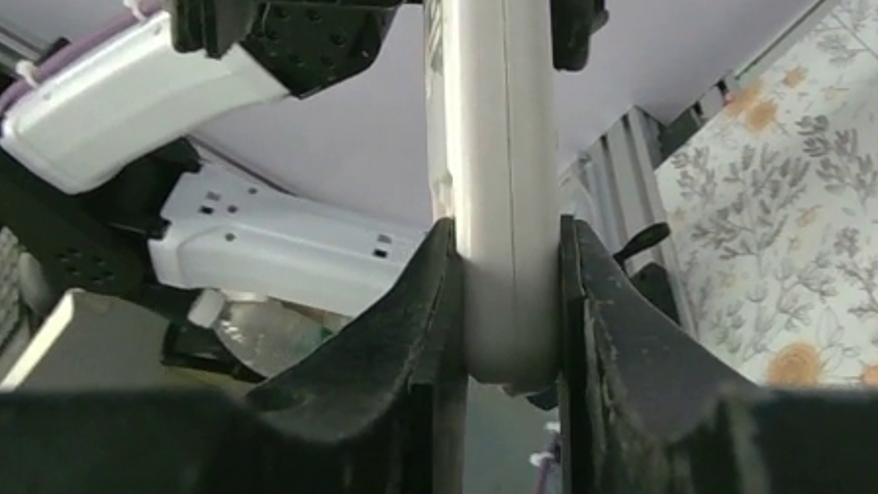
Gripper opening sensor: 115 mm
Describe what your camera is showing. Two dark gripper fingers are around a long white object, with white and black robot arm parts and a clear plastic bottle on the left and a floral-patterned surface on the right.
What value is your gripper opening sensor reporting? My gripper opening sensor reports 115 mm.
How far in the gripper's pointing direction does the point at (x=485, y=44) lie beyond the fingertips? Answer in cm. Approximately 0.9 cm.
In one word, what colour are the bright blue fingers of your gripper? Black
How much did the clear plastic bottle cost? I can't tell the bottle's price from the photo.
